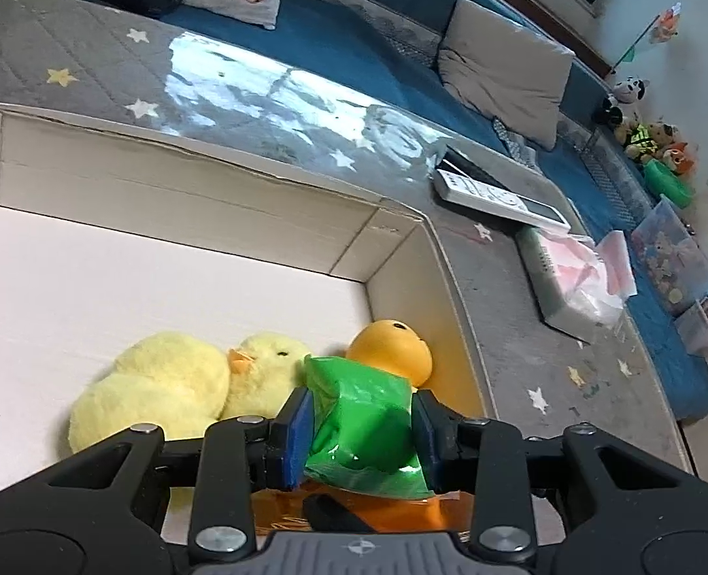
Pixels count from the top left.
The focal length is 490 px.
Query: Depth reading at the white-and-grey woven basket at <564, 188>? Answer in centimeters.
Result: Not in this picture.
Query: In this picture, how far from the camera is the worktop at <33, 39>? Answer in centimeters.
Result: 30.0
